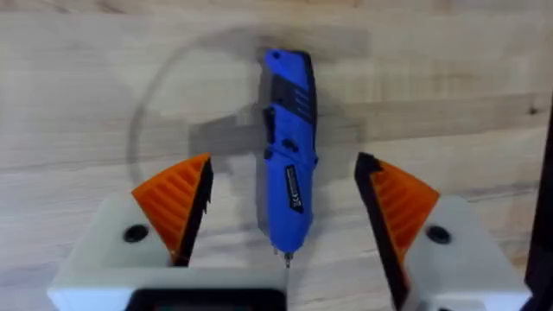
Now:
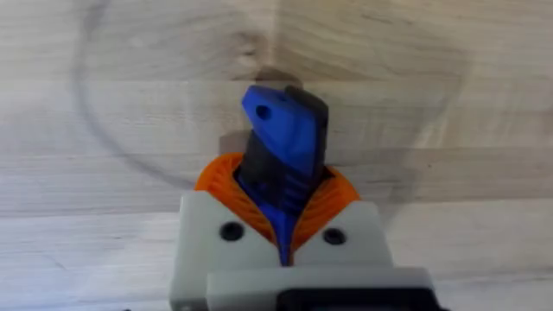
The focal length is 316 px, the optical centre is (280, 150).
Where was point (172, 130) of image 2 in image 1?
[220, 95]
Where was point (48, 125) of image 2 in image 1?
[145, 95]
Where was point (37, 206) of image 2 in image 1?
[126, 156]
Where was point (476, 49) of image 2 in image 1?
[386, 41]
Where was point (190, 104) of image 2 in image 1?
[232, 78]
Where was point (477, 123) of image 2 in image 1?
[397, 85]
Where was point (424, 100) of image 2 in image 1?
[364, 71]
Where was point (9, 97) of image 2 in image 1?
[125, 77]
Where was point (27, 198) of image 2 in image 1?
[121, 150]
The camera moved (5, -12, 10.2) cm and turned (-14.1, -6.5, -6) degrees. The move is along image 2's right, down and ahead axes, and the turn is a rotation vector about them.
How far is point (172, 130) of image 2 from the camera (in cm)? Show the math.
Same point in image 1: (220, 95)
Lens distortion: small
Corrected for the turn = (220, 95) rotated by (14.1, 6.5, 6) degrees = (264, 6)
Parallax in y = 6 − 130 = -124 px
Pixels from centre = 6 − 150 = -144 px
Depth = (focal length × move down − pixels from centre × move ahead) ÷ parallax = (316 × (-12) − (-144) × 10.2) ÷ (-124) = (-3792 − (-1468.8)) ÷ (-124) = -2323.2 ÷ (-124) = 18.7 cm
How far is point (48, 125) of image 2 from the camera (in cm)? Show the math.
Same point in image 1: (145, 95)
Lens distortion: small
Corrected for the turn = (145, 95) rotated by (14.1, 6.5, 6) degrees = (187, 1)
Parallax in x = 187 − 48 = 139 px
Pixels from centre = 187 − 280 = -93 px
Depth = (focal length × move right − pixels from centre × move ahead) ÷ parallax = (316 × 5 − (-93) × 10.2) ÷ 139 = (1580 − (-948.6)) ÷ 139 = 2528.6 ÷ 139 = 18.2 cm
